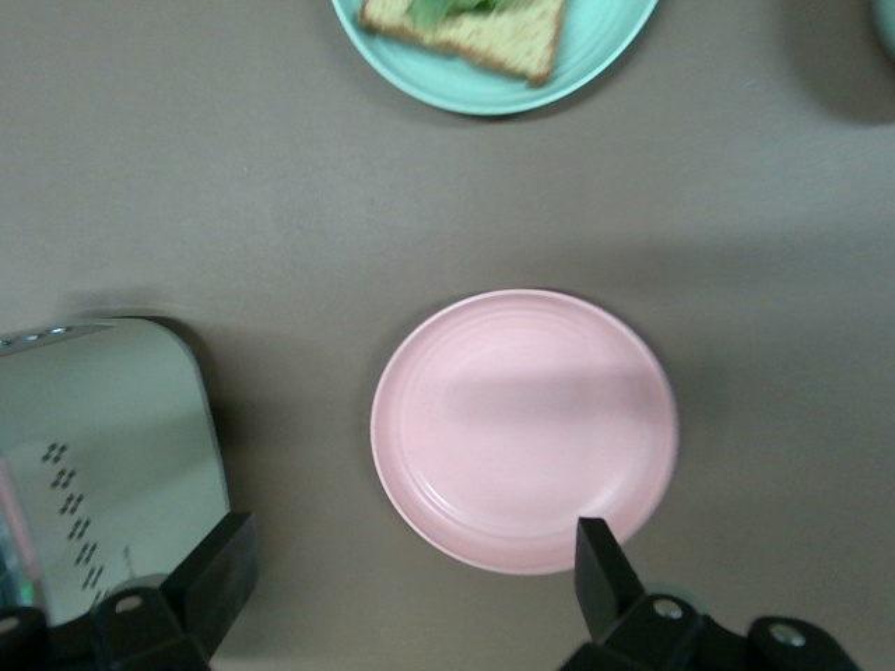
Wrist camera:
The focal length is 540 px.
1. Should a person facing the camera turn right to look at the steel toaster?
yes
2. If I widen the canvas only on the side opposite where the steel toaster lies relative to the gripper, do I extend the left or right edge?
right
